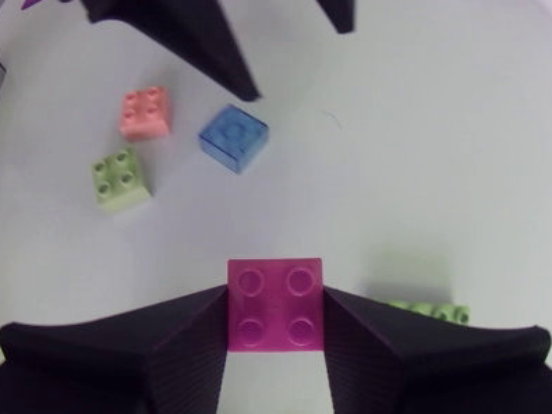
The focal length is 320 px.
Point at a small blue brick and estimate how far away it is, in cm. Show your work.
Pixel: (234, 134)
Edge pixels: (217, 160), (248, 114)
Span in the image = √((248 − 217)² + (160 − 114)²) = 55 px
Physical span ≈ 3.5 cm
Depth = focal length × physical span / span in the image = 320 × 3.5 / 55 = 20.4 cm
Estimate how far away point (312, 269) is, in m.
0.100
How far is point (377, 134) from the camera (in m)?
0.214
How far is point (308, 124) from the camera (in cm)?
21.3
